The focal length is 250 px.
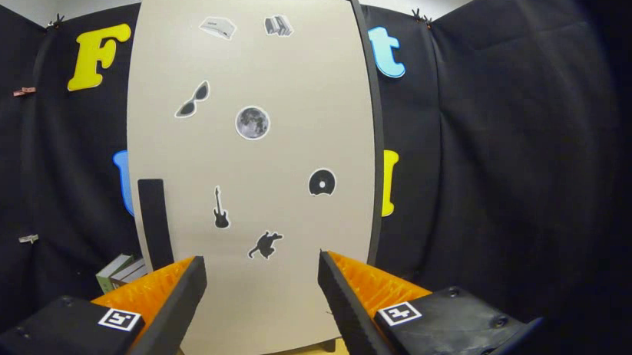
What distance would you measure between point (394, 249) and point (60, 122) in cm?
103.1

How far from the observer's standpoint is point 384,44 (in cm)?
51.6

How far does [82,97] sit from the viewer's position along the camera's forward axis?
0.386 m

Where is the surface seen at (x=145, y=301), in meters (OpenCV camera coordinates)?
(-0.068, 0.068, 0.076)

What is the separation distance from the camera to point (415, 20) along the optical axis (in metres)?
0.518

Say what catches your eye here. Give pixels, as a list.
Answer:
- tall beige cabinet door (253, 172)
- black vertical handle (153, 222)

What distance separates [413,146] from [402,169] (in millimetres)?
72

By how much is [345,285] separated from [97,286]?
0.809 m

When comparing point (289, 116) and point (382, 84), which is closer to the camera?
point (289, 116)

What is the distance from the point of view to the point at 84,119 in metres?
0.400

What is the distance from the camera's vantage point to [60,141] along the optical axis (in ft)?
1.226

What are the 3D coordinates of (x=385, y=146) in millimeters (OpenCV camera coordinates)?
(176, -83, 595)

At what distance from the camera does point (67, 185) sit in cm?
39.9

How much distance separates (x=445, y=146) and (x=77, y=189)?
100.4 centimetres

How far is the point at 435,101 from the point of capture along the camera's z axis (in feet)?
1.941

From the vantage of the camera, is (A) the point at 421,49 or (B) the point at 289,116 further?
(A) the point at 421,49

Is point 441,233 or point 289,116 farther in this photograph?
point 441,233

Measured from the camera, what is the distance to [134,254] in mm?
497
